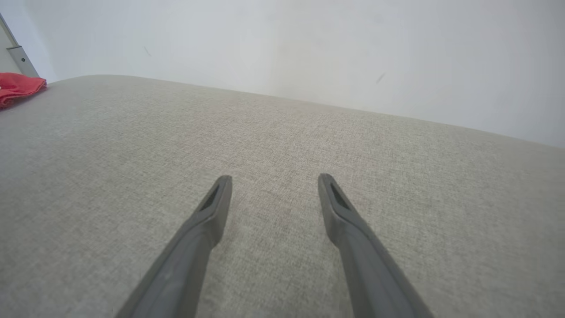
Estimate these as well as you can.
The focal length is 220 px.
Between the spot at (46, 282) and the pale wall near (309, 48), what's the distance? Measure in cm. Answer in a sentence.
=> The distance from the spot at (46, 282) to the pale wall near (309, 48) is 40.1 cm.
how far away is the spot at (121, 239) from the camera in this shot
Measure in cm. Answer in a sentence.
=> Seen from the camera, the spot at (121, 239) lies at a depth of 9.7 cm.
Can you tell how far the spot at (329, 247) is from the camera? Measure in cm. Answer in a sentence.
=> From where the picture was taken, the spot at (329, 247) is about 9.3 cm away.
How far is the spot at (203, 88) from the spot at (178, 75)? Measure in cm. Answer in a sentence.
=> The distance from the spot at (203, 88) to the spot at (178, 75) is 30.2 cm.
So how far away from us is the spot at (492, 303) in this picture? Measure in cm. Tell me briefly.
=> The spot at (492, 303) is at a depth of 7.3 cm.
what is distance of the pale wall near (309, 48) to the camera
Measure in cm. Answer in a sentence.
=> The z-distance from the camera to the pale wall near (309, 48) is 37.0 cm.
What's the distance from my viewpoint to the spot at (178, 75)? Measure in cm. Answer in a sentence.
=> As far as I can tell, the spot at (178, 75) is 52.5 cm from the camera.
